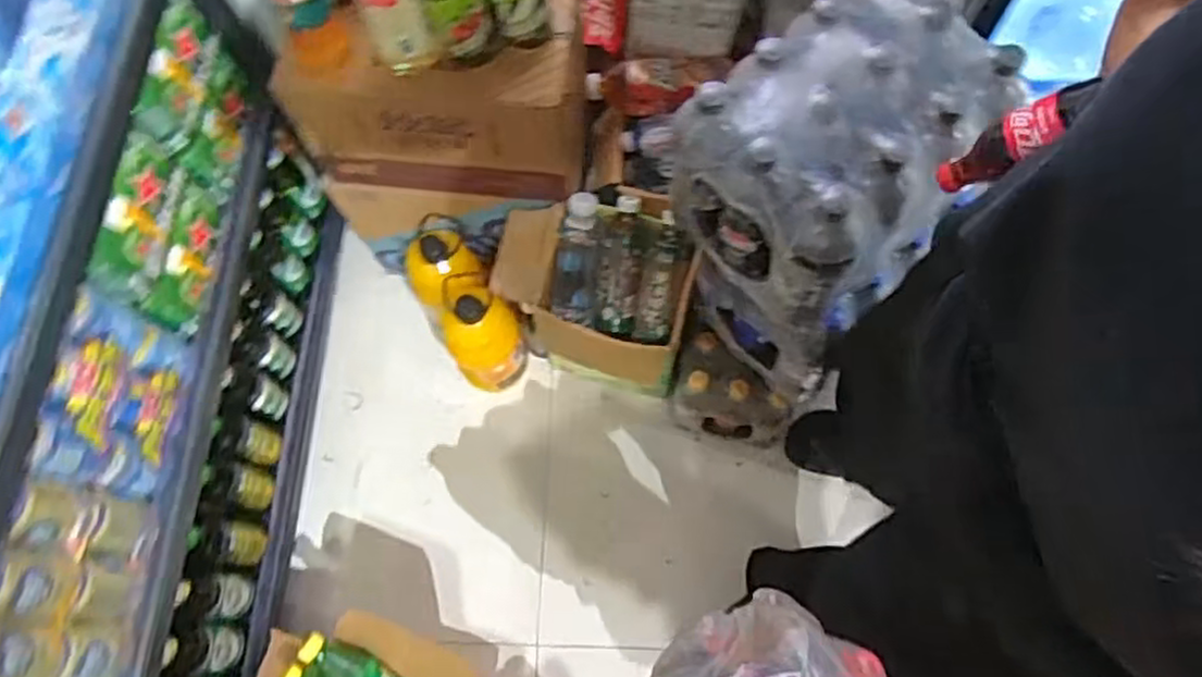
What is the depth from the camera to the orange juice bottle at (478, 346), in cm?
130.7
